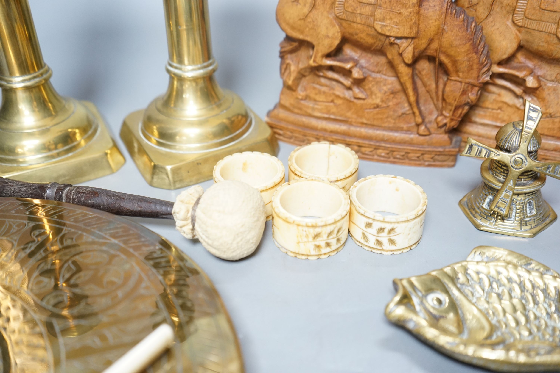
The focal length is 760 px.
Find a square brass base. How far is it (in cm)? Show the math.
Position in the image: (186, 163)
Edges: (133, 158), (277, 148)
Span in the image = √((277 - 133)² + (158 - 148)²) = 144 px
True span ≈ 9.6 cm
Depth = focal length × true span / span in the image = 760 × 9.6 / 144 = 50.7 cm
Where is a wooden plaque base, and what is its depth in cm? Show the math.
Position in the image: (367, 140)
Edges: (266, 120), (456, 155)
Span in the image = √((456 - 266)² + (155 - 120)²) = 193 px
True span ≈ 13.3 cm
Depth = focal length × true span / span in the image = 760 × 13.3 / 193 = 52.4 cm
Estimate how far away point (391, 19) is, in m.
0.481
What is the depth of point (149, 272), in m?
0.405
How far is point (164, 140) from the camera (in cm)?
50.9
